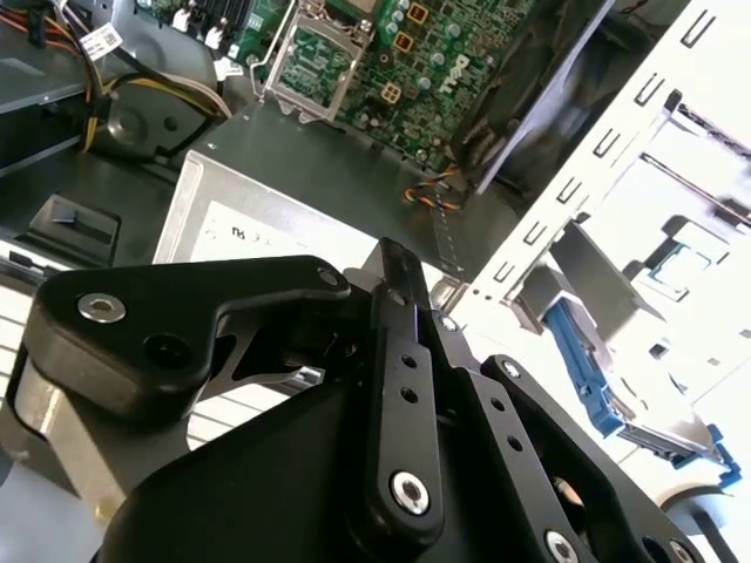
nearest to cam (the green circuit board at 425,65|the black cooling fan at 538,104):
The black cooling fan
